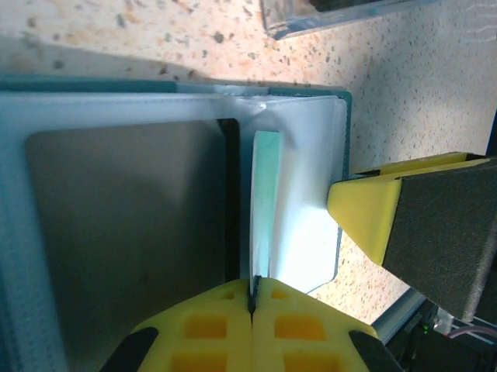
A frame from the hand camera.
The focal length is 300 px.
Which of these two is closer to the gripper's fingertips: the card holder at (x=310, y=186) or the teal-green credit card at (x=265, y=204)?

the teal-green credit card

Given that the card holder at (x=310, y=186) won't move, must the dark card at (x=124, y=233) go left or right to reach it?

right

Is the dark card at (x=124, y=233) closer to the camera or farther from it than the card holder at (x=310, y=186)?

closer

